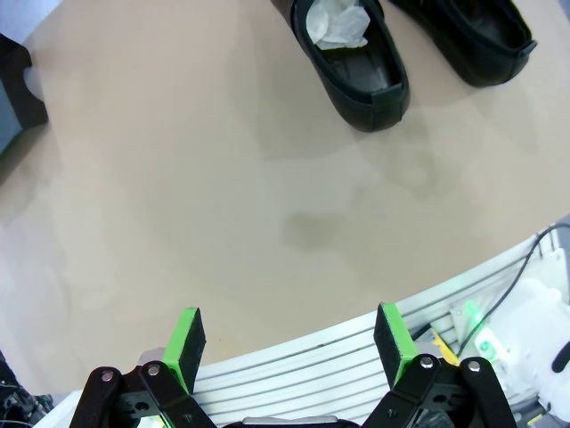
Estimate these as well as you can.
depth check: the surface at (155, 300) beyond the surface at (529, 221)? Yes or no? Yes
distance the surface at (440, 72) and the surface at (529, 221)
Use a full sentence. The distance from the surface at (440, 72) to the surface at (529, 221) is 7.9 inches.
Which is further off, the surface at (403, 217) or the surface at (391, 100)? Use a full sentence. Comparing the surface at (403, 217) with the surface at (391, 100), the object at greater depth is the surface at (403, 217).
